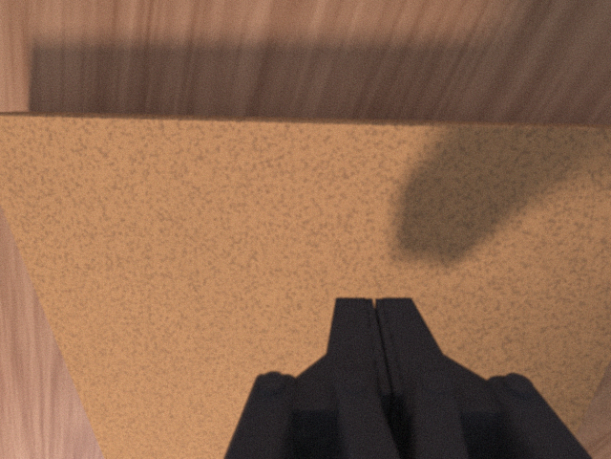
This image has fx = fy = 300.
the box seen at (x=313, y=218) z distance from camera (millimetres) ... 103
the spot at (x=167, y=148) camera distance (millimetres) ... 105
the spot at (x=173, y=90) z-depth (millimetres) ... 119
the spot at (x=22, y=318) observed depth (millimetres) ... 186
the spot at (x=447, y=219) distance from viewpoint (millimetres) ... 93
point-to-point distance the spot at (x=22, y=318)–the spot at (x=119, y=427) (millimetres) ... 83
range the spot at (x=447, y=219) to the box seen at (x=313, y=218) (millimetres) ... 43
